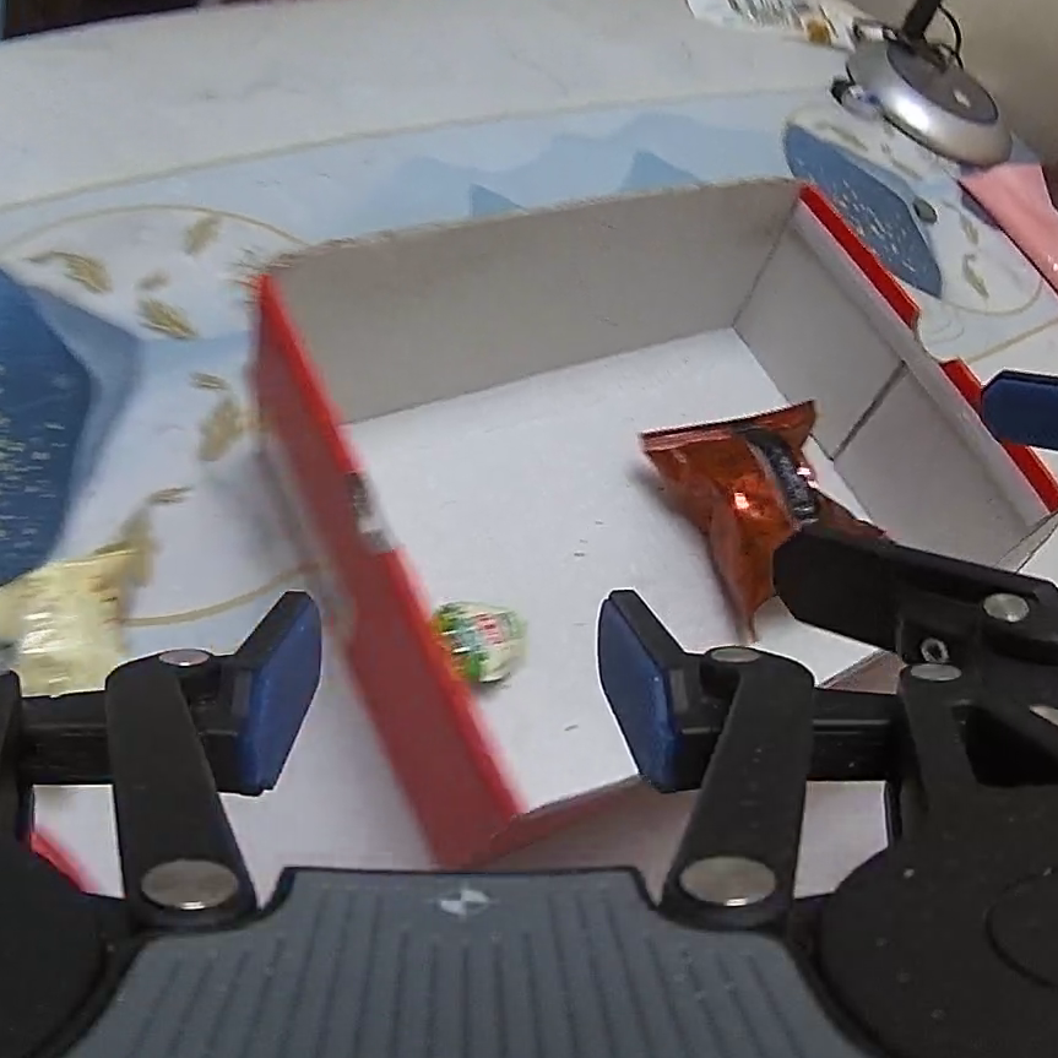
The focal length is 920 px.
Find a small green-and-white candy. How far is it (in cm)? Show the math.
Pixel: (478, 641)
Endpoints: (479, 603), (479, 687)
Apparent size = 687 - 603 = 84 px
Physical size ≈ 3.3 cm
Distance = focal length × physical size / apparent size = 920 × 3.3 / 84 = 36.1 cm
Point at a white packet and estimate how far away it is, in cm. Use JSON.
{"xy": [766, 14], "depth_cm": 79.2}
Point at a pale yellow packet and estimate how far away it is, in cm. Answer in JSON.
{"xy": [61, 614], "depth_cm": 29.2}
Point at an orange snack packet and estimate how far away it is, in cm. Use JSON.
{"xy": [742, 498], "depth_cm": 37.2}
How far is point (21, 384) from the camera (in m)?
0.40
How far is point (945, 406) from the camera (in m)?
0.37
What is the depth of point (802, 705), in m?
0.09
